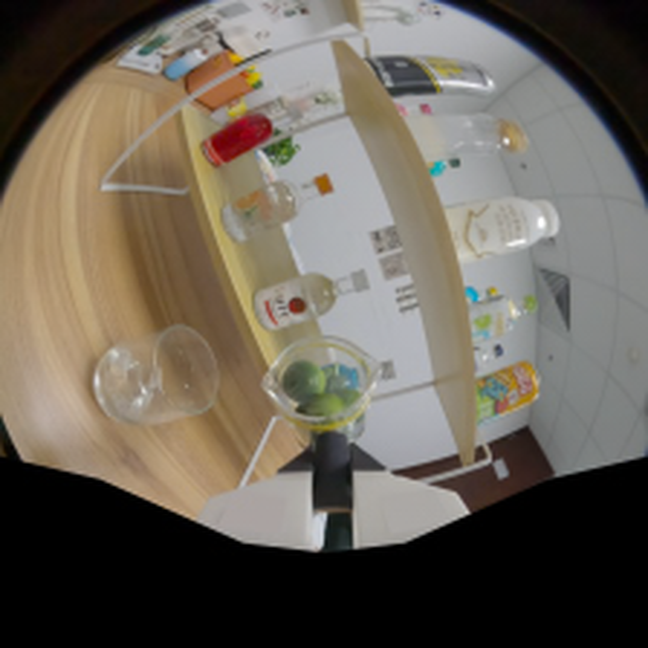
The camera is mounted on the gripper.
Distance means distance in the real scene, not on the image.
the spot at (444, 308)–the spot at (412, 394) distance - 230 cm
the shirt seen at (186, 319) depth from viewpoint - shirt not found
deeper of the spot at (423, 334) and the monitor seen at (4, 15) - not in frame
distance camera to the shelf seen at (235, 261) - 20 cm
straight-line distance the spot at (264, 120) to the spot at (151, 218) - 24 cm
